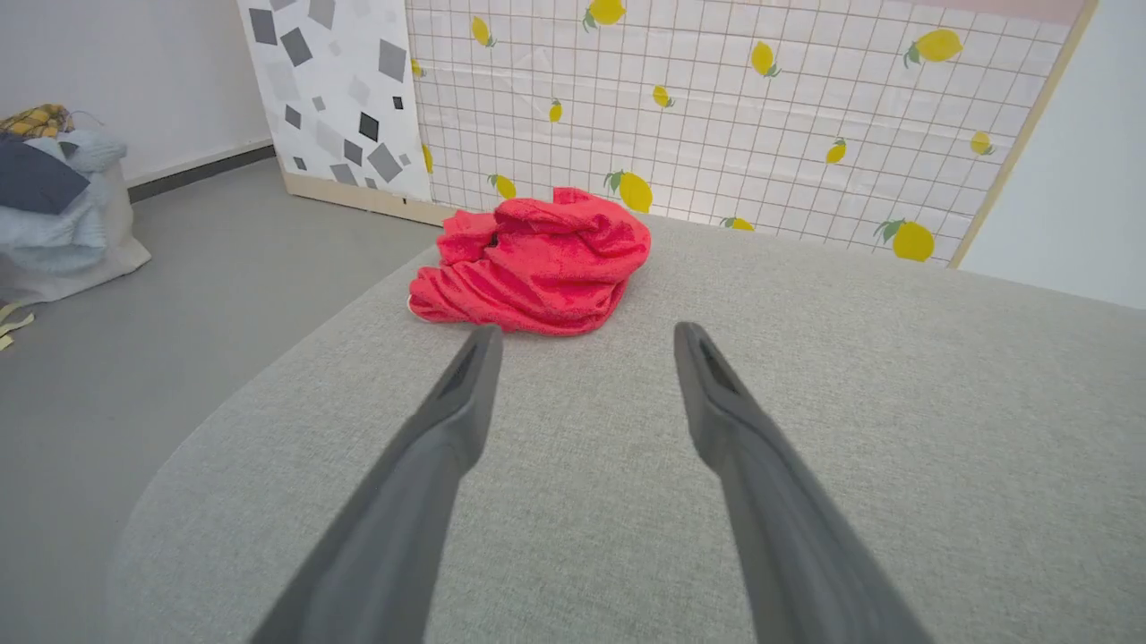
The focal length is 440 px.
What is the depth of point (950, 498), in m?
0.225
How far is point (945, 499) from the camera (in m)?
0.225
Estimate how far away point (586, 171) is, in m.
1.056
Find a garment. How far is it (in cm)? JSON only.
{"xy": [543, 258], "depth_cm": 32.1}
